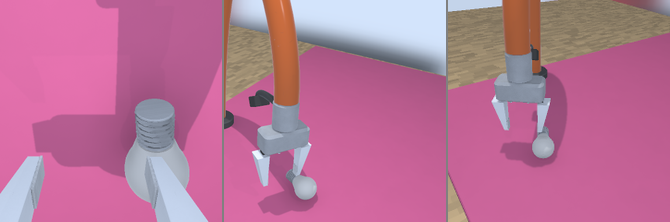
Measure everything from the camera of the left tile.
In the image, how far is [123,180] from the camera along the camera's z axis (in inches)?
9.15

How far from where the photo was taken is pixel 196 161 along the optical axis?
22.5 cm

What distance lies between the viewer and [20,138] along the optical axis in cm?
19.6

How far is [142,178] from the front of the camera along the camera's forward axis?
0.17 meters

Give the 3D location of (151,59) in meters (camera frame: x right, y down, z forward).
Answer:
(0.028, -0.036, 0.165)

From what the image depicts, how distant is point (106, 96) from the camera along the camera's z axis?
7.06 inches

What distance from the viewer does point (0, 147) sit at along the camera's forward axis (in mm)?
200

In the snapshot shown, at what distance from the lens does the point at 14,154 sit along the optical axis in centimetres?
20.5

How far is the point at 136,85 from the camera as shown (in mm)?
176

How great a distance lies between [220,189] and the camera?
0.25 m
